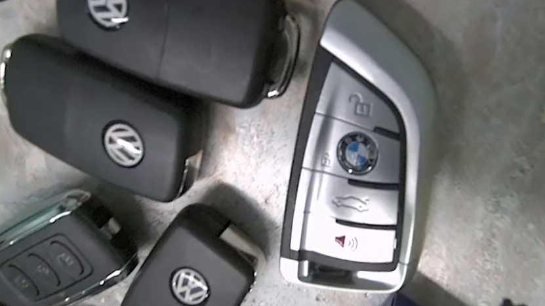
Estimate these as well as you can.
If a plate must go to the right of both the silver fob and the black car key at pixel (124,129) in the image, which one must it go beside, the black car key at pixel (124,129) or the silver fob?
the silver fob

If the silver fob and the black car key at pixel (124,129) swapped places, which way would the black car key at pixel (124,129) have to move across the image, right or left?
right

